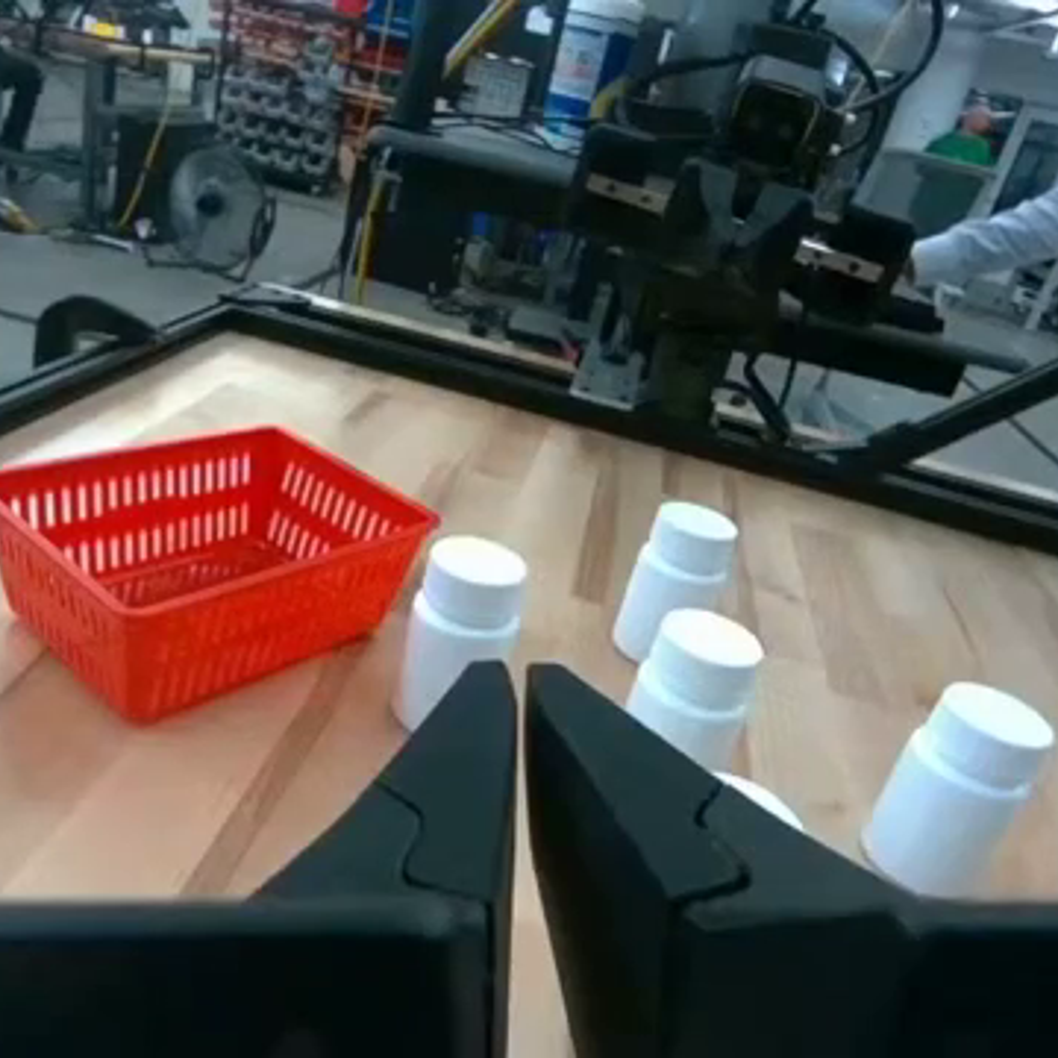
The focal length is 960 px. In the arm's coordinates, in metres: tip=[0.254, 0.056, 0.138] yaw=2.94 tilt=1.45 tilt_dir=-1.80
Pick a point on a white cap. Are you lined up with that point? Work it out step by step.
White cap: pixel (474, 568)
Spot straight below the gripper: below the picture
Offset right in the picture ≈ 0.025 m
Offset up in the picture ≈ 0.221 m
Picture right, in the arm's axes = (cos(yaw), sin(yaw)) = (cos(2.94), sin(2.94)) = (-0.980, 0.200)
Picture up, in the arm's axes = (-sin(yaw), cos(yaw)) = (-0.200, -0.980)
Move = offset right · picture right + offset up · picture up = 0.025 · (-0.980, 0.200) + 0.221 · (-0.200, -0.980) = (-0.069, -0.212) m
New position = tip + move = (0.254, 0.056) + (-0.069, -0.212) = (0.185, -0.156) m
Length of the move = √((-0.069)² + (-0.212)²) = 0.223 m
Lined up (within 0.02 m)? 0.223 ≥ 0.02, so no
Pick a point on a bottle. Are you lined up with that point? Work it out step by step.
Bottle: pixel (462, 630)
Spot straight below the gripper: below the picture
Offset right in the picture ≈ 0.024 m
Offset up in the picture ≈ 0.207 m
Picture right, in the arm's axes = (cos(yaw), sin(yaw)) = (cos(2.94), sin(2.94)) = (-0.980, 0.200)
Picture up, in the arm's axes = (-sin(yaw), cos(yaw)) = (-0.200, -0.980)
Move = offset right · picture right + offset up · picture up = 0.024 · (-0.980, 0.200) + 0.207 · (-0.200, -0.980) = (-0.065, -0.198) m
New position = tip + move = (0.254, 0.056) + (-0.065, -0.198) = (0.189, -0.142) m
Length of the move = √((-0.065)² + (-0.198)²) = 0.208 m
Lined up (within 0.02 m)? 0.208 ≥ 0.02, so no
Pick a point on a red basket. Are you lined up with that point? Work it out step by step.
Red basket: pixel (201, 556)
Spot straight below the gripper: below the picture
Offset right in the picture ≈ -0.096 m
Offset up in the picture ≈ 0.348 m
Picture right, in the arm's axes = (cos(yaw), sin(yaw)) = (cos(2.94), sin(2.94)) = (-0.980, 0.200)
Picture up, in the arm's axes = (-sin(yaw), cos(yaw)) = (-0.200, -0.980)
Move = offset right · picture right + offset up · picture up = -0.096 · (-0.980, 0.200) + 0.348 · (-0.200, -0.980) = (0.024, -0.360) m
New position = tip + move = (0.254, 0.056) + (0.024, -0.360) = (0.278, -0.304) m
Length of the move = √(0.024² + (-0.360)²) = 0.361 m
Lined up (within 0.02 m)? 0.361 ≥ 0.02, so no
